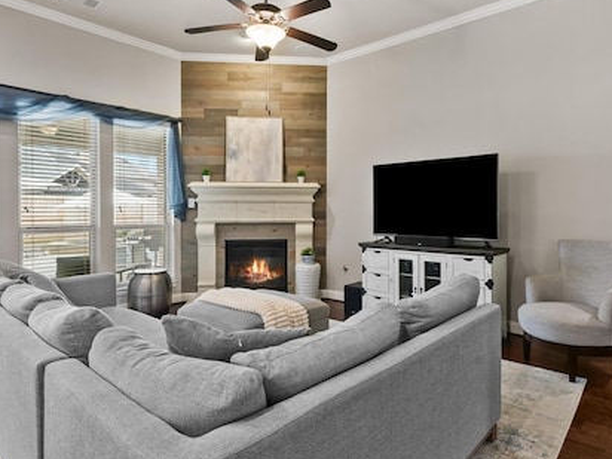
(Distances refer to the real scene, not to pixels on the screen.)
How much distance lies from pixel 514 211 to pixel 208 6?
3.68 m

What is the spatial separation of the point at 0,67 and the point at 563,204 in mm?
5425

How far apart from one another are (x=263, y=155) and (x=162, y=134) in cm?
129

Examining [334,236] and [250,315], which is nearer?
[250,315]

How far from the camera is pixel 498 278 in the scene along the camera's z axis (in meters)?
3.74

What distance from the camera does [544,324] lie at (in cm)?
293

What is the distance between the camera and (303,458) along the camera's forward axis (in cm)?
109

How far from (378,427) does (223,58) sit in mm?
5180

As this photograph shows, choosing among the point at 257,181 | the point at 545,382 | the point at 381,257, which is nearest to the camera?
the point at 545,382

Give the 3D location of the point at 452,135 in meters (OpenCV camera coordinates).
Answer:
(1.60, -1.02, 4.38)

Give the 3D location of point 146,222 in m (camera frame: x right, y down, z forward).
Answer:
(-1.94, -0.10, 5.38)

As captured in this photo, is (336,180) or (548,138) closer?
(548,138)

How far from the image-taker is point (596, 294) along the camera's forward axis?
3147mm

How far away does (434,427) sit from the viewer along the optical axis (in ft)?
5.30

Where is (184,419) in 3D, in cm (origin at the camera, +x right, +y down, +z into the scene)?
(-29, 47, 109)

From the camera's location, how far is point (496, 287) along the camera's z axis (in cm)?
371

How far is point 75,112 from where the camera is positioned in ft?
15.3

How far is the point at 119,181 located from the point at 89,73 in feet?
4.03

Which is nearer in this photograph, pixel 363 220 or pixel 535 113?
pixel 535 113

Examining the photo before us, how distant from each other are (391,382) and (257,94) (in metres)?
4.78

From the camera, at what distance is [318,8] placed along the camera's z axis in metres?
2.79

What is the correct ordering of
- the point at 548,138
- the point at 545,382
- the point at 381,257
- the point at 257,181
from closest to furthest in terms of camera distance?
the point at 545,382 < the point at 548,138 < the point at 381,257 < the point at 257,181

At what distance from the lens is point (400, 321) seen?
5.68ft
